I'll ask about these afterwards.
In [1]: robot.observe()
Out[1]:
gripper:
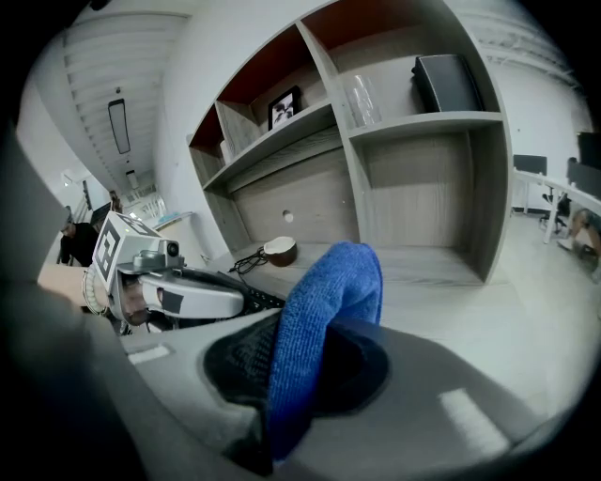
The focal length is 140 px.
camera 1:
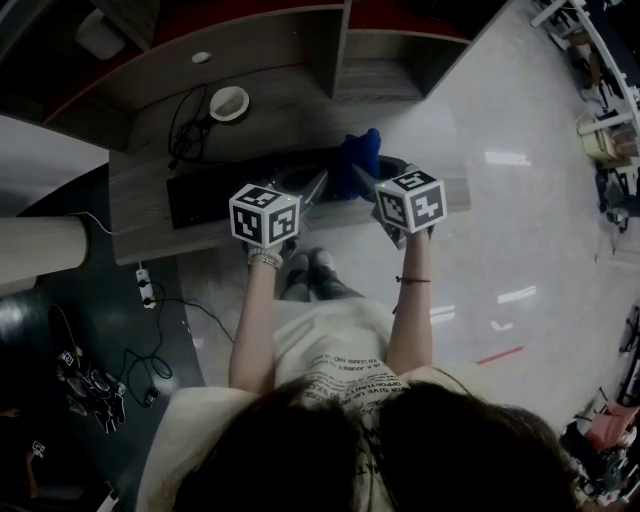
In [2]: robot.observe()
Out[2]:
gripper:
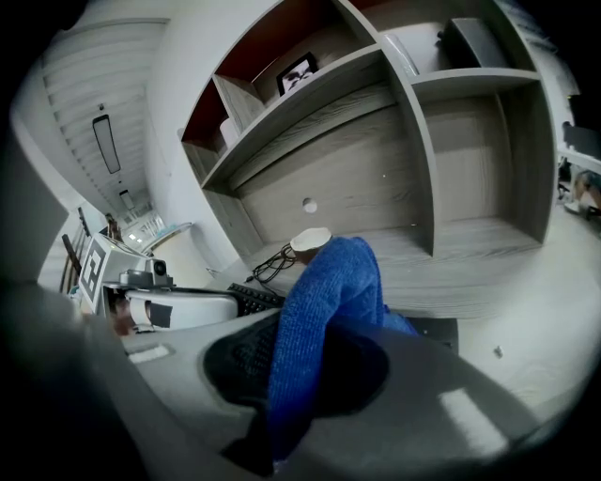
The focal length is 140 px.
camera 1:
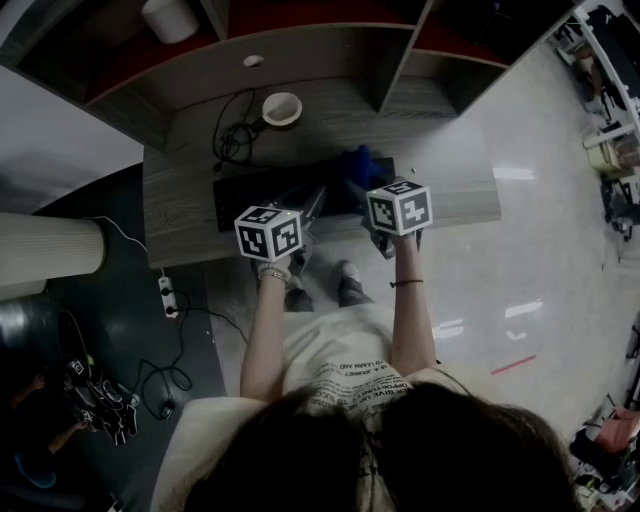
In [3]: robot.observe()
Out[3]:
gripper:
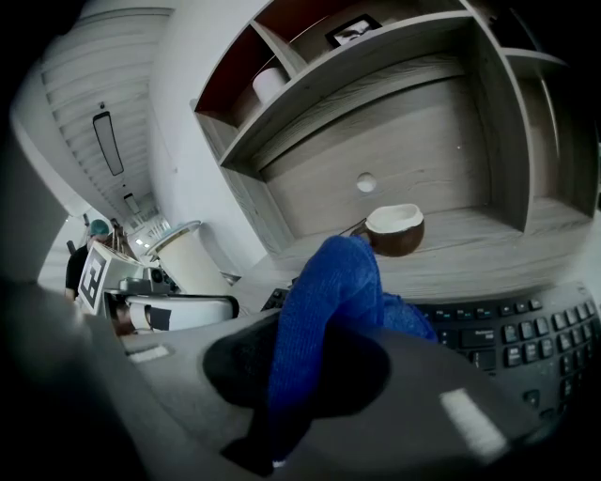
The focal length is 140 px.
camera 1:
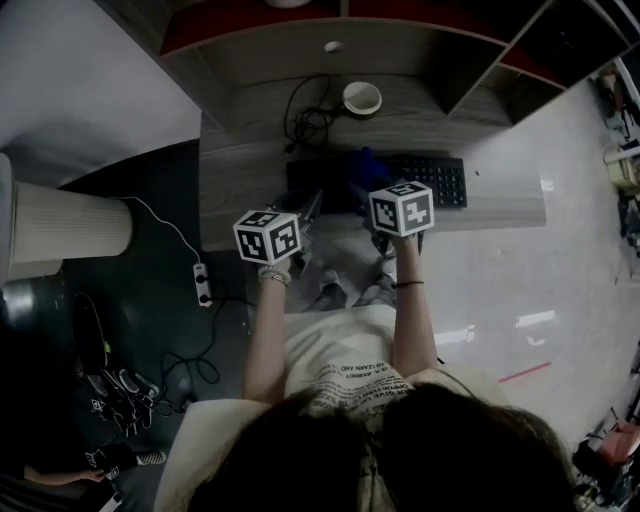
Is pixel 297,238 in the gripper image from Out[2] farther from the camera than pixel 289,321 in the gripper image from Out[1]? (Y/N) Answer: Y
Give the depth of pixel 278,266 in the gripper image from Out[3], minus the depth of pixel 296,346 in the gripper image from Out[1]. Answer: 333 mm
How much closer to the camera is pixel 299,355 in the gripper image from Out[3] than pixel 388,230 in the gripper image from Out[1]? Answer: 286 mm
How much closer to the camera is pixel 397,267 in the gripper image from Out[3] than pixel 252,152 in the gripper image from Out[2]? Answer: 175 mm
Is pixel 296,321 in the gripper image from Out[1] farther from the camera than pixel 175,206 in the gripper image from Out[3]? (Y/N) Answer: N
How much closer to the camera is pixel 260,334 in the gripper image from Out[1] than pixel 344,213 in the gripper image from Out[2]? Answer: 327 mm
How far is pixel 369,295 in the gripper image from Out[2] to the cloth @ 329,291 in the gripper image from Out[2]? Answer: approx. 43 mm
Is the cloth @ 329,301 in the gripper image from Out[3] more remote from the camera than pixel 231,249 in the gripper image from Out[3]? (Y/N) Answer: N
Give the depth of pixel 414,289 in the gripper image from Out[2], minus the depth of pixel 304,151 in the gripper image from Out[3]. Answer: -180 mm
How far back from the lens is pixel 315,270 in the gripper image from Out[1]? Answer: approx. 92 mm
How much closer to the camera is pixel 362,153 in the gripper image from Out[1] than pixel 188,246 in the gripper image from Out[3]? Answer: 542 mm
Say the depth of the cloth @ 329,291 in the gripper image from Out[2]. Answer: approx. 79 mm
